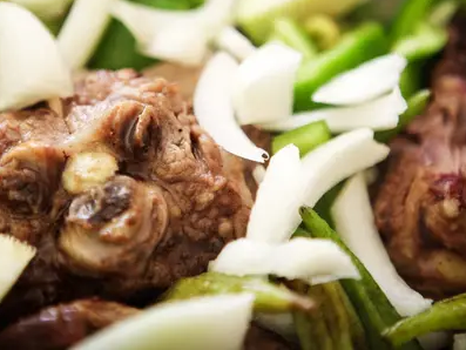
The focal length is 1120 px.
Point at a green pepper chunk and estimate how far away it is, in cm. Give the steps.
Position in the image: (241, 284)
Edge pixels: (174, 284), (313, 303)
Apparent size = sqrt((313 - 174)**2 + (303 - 284)**2) = 140 px
Real size ~ 2.8 cm
Depth = focal length * real size / apparent size = 1120 * 2.8 / 140 = 22.4 cm
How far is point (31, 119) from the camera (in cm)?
24.4
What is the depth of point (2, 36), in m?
0.257
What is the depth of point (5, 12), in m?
0.259
